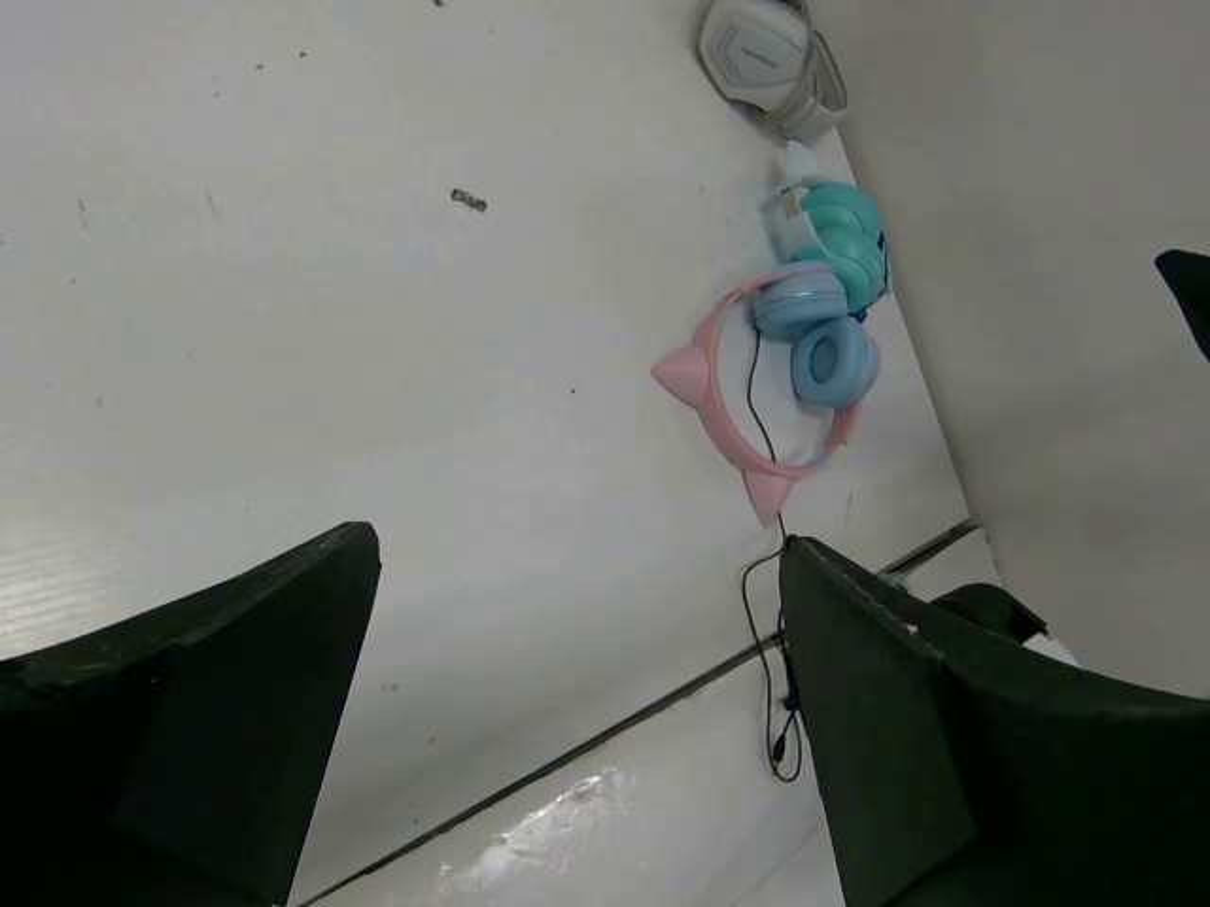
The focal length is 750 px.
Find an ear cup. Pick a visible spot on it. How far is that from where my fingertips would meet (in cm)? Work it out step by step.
Where the fingertips would meet: at (574, 543), depth ≈ 14.9 cm
Ear cup: at (800, 301), depth ≈ 65.2 cm
Forward = object depth - fingertip depth = 65.2 - 14.9 = 50.3 cm
Right of the fingertips ≈ 17.8 cm
Down from the fingertips ≈ -15.6 cm
Straight-line distance = √(forward² + right² + down²) = √(50.3² + 17.8² + (-15.6)²) = 55.6 cm
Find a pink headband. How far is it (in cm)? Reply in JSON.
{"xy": [687, 369], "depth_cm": 61.8}
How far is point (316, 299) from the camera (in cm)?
44.8
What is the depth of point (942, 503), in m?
0.837
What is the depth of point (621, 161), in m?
0.643
